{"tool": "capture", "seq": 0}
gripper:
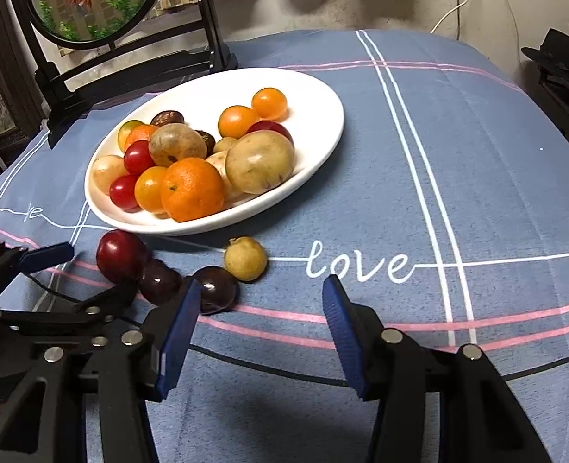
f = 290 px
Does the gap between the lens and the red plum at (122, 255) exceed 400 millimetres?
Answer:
no
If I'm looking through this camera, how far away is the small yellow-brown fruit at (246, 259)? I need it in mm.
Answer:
That's 166 millimetres.
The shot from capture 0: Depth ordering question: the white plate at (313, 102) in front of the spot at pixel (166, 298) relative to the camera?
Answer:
no
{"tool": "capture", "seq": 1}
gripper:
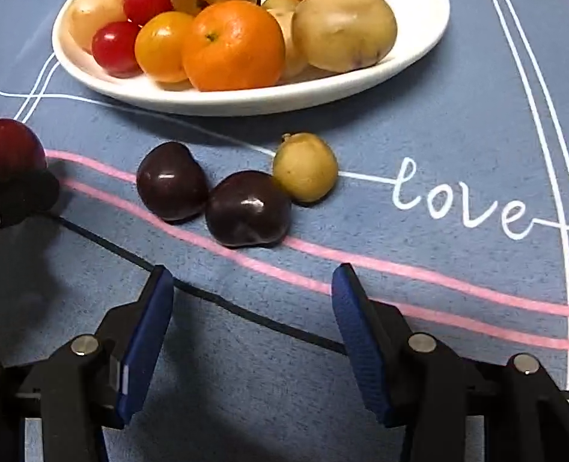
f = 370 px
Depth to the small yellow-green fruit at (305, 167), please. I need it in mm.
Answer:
I'd say 135 millimetres.
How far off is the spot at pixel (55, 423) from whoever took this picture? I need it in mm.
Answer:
It's 52 millimetres away.
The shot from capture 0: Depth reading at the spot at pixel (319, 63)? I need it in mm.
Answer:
About 337 millimetres.
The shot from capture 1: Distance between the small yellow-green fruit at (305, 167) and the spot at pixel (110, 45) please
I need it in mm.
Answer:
I'd say 123 millimetres.
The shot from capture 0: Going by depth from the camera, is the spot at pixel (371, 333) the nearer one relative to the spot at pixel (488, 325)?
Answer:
yes
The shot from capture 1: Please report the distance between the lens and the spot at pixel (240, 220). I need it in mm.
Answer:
Its depth is about 128 millimetres.
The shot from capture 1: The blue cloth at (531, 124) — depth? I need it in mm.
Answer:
It's about 158 millimetres away.
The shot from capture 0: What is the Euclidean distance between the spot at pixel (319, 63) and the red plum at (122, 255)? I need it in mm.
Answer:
Somewhere around 336 millimetres.
